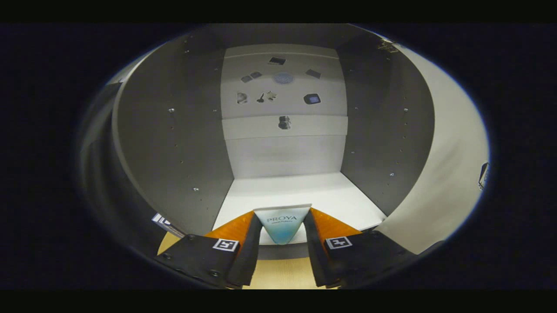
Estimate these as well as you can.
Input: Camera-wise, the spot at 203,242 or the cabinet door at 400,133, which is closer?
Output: The spot at 203,242.
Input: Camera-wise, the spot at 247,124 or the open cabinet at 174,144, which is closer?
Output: The open cabinet at 174,144.
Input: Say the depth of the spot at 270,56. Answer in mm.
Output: 322 mm.
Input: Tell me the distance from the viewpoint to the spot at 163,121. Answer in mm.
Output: 141 mm.
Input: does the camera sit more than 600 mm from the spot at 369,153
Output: No.
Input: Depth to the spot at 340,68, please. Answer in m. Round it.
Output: 0.34 m.
